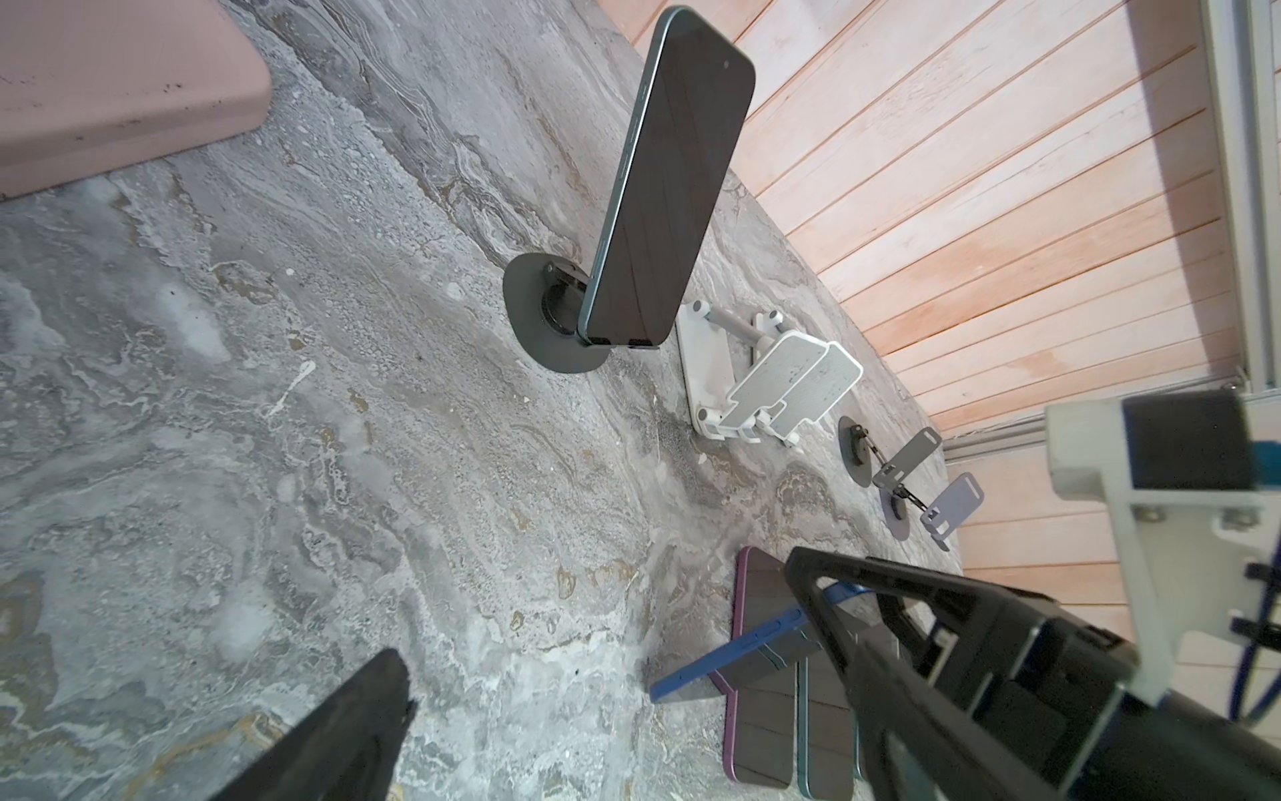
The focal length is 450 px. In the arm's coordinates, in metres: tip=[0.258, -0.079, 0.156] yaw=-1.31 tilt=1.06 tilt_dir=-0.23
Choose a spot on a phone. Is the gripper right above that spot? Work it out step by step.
Phone: at (700, 76)
Going straight down, the gripper lands at: (408, 651)
Offset right in the image: about 0.046 m
Offset up in the image: about 0.228 m
Image right, in the arm's axes = (cos(yaw), sin(yaw)) = (cos(-1.31), sin(-1.31)) = (0.258, -0.966)
Image up, in the arm's axes = (-sin(yaw), cos(yaw)) = (0.966, 0.258)
Move = offset right * image right + offset up * image up = 0.046 * (0.258, -0.966) + 0.228 * (0.966, 0.258) = (0.232, 0.014) m
Goal = tip + move = (0.258, -0.079) + (0.232, 0.014) = (0.490, -0.065) m
Distance to move = sqrt(0.232^2 + 0.014^2) = 0.232 m
Lined up (within 0.02 m)? 0.232 >= 0.02, so no
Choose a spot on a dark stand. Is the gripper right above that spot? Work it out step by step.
Dark stand: at (544, 279)
Going straight down, the gripper lands at: (408, 651)
Offset right in the image: about 0.047 m
Offset up in the image: about 0.208 m
Image right, in the arm's axes = (cos(yaw), sin(yaw)) = (cos(-1.31), sin(-1.31)) = (0.258, -0.966)
Image up, in the arm's axes = (-sin(yaw), cos(yaw)) = (0.966, 0.258)
Move = offset right * image right + offset up * image up = 0.047 * (0.258, -0.966) + 0.208 * (0.966, 0.258) = (0.213, 0.008) m
Goal = tip + move = (0.258, -0.079) + (0.213, 0.008) = (0.471, -0.071) m
Distance to move = sqrt(0.213^2 + 0.008^2) = 0.213 m
Lined up (within 0.02 m)? 0.213 >= 0.02, so no
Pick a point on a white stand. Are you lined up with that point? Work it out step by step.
White stand: at (771, 390)
Going straight down, the gripper lands at: (408, 651)
Offset right in the image: about 0.229 m
Offset up in the image: about 0.167 m
Image right, in the arm's axes = (cos(yaw), sin(yaw)) = (cos(-1.31), sin(-1.31)) = (0.258, -0.966)
Image up, in the arm's axes = (-sin(yaw), cos(yaw)) = (0.966, 0.258)
Move = offset right * image right + offset up * image up = 0.229 * (0.258, -0.966) + 0.167 * (0.966, 0.258) = (0.220, -0.178) m
Goal = tip + move = (0.258, -0.079) + (0.220, -0.178) = (0.478, -0.257) m
Distance to move = sqrt(0.220^2 + (-0.178)^2) = 0.283 m
Lined up (within 0.02 m)? 0.283 >= 0.02, so no
